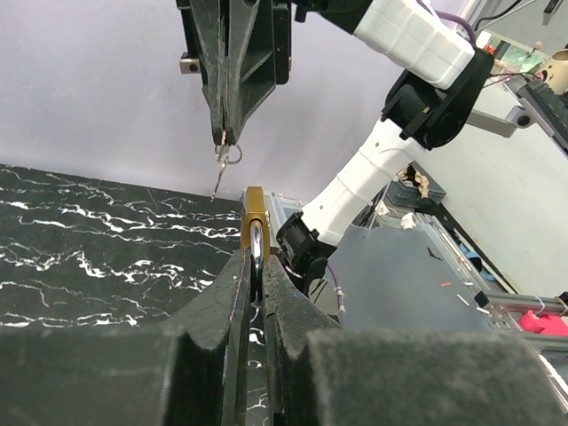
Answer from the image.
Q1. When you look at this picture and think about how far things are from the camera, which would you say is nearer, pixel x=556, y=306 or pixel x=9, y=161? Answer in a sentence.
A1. Looking at pixel x=556, y=306 and pixel x=9, y=161, the camera sits closer to pixel x=9, y=161.

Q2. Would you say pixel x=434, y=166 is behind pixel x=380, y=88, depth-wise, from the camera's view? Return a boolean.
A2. True

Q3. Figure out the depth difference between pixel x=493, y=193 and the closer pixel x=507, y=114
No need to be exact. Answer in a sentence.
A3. The camera's distance to pixel x=493, y=193 is greater than its distance to pixel x=507, y=114 by 173 cm.

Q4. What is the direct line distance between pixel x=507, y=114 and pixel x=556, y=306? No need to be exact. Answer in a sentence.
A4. Pixel x=556, y=306 lies at a distance from pixel x=507, y=114 of about 46 cm.

